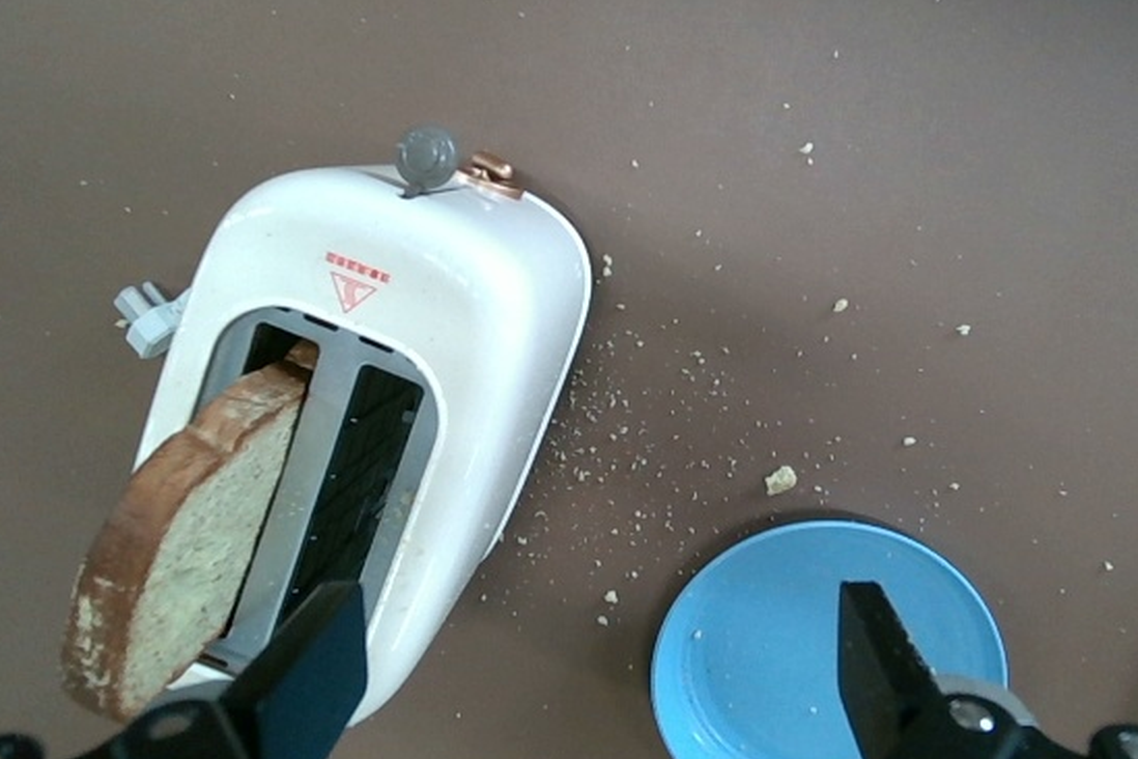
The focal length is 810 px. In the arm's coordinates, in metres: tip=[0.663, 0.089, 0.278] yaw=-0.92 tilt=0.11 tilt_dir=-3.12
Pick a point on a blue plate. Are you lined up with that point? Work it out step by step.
Blue plate: at (747, 710)
Where the gripper would land: (670, 316)
Offset right in the picture ≈ 0.042 m
Offset up in the picture ≈ -0.238 m
Picture right, in the arm's axes = (cos(yaw), sin(yaw)) = (cos(-0.92), sin(-0.92)) = (0.606, -0.796)
Picture up, in the arm's axes = (-sin(yaw), cos(yaw)) = (0.796, 0.606)
Move = offset right × picture right + offset up × picture up = 0.042 × (0.606, -0.796) + (-0.238) × (0.796, 0.606) = (-0.164, -0.178) m
Target = tip + move = (0.663, 0.089) + (-0.164, -0.178) = (0.499, -0.089) m
Length of the move = √((-0.164)² + (-0.178)²) = 0.242 m
Lined up (within 0.02 m)? 0.242 ≥ 0.02, so no
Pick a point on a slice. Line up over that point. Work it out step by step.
Slice: at (162, 575)
Where the gripper would land: (670, 316)
Offset right in the picture ≈ -0.146 m
Offset up in the picture ≈ -0.035 m
Picture right, in the arm's axes = (cos(yaw), sin(yaw)) = (cos(-0.92), sin(-0.92)) = (0.606, -0.796)
Picture up, in the arm's axes = (-sin(yaw), cos(yaw)) = (0.796, 0.606)
Move = offset right × picture right + offset up × picture up = -0.146 × (0.606, -0.796) + (-0.035) × (0.796, 0.606) = (-0.116, 0.095) m
Target = tip + move = (0.663, 0.089) + (-0.116, 0.095) = (0.547, 0.184) m
Length of the move = √((-0.116)² + 0.095²) = 0.150 m
Lined up before moving (within 0.02 m)? 0.150 ≥ 0.02, so no
